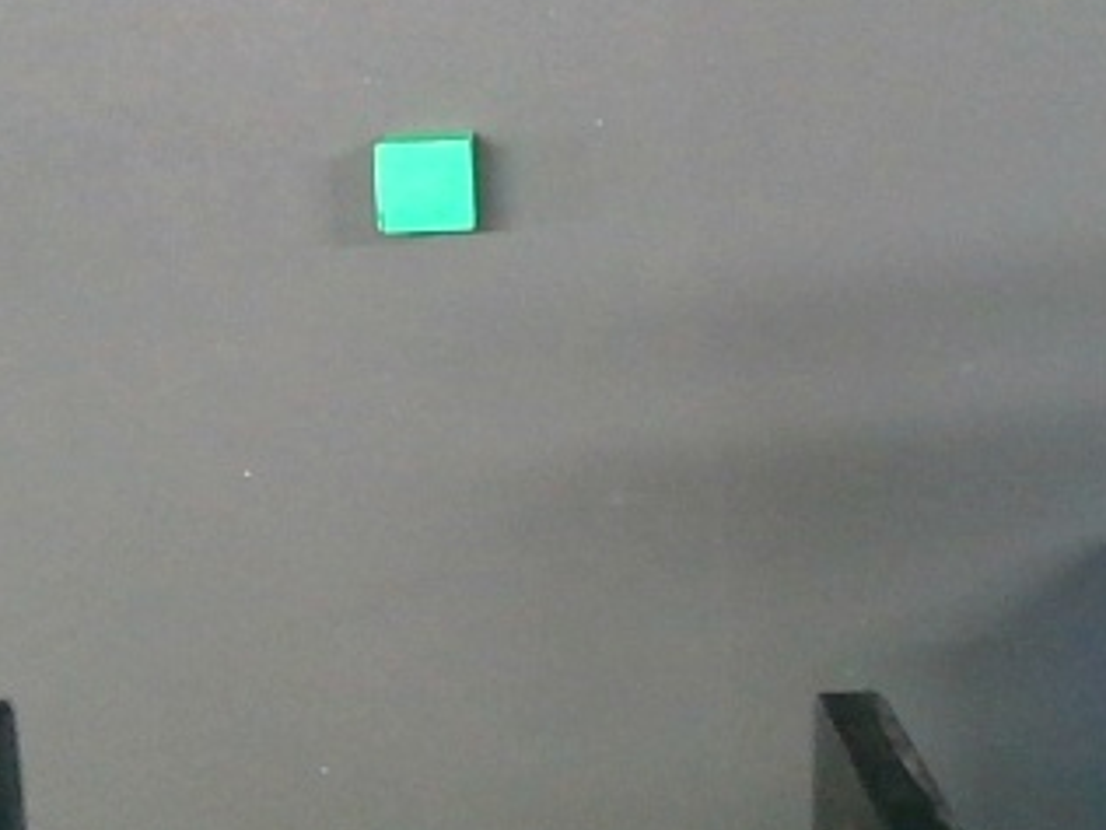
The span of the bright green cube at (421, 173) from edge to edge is 1.5 inches.
